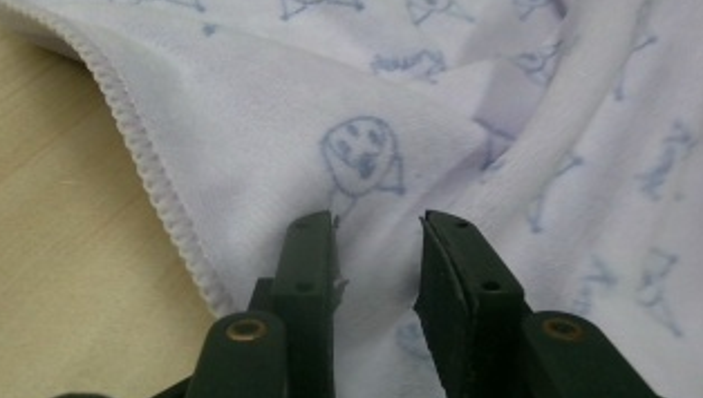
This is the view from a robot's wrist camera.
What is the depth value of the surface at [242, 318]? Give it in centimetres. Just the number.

7.0

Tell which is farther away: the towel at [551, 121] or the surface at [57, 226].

towel at [551, 121]

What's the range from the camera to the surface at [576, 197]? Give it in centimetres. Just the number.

14.2

